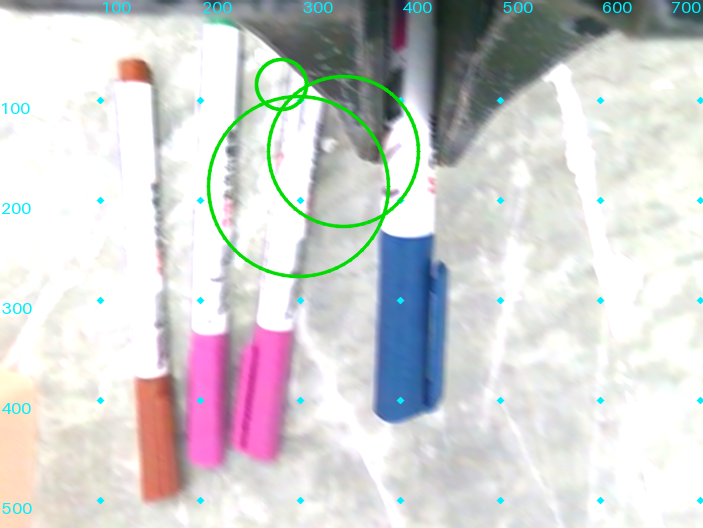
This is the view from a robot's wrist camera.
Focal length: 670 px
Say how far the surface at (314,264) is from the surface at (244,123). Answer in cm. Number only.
5
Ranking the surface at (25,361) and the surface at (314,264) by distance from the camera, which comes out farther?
surface at (25,361)
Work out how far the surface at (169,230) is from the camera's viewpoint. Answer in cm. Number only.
22
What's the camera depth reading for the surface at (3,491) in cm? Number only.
23
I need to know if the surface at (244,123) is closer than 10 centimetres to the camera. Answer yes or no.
No
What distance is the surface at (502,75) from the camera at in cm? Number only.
9
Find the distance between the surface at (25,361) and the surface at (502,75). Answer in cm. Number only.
21
